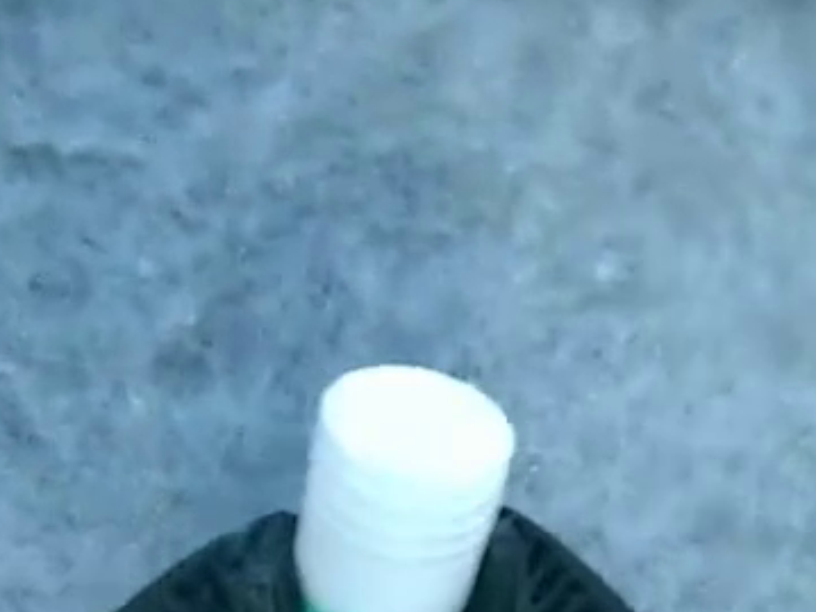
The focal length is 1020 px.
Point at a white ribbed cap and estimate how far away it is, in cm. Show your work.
Position in the image: (442, 485)
Edge pixels: (314, 442), (503, 484)
Size in pixels = sqrt((503 - 314)^2 + (484 - 442)^2) = 194 px
Physical size ≈ 2.1 cm
Distance from the camera = focal length * physical size / size in pixels = 1020 * 2.1 / 194 = 11.0 cm
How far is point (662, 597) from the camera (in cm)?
13.7
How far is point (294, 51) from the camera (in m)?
0.127
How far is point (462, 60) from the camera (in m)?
0.126
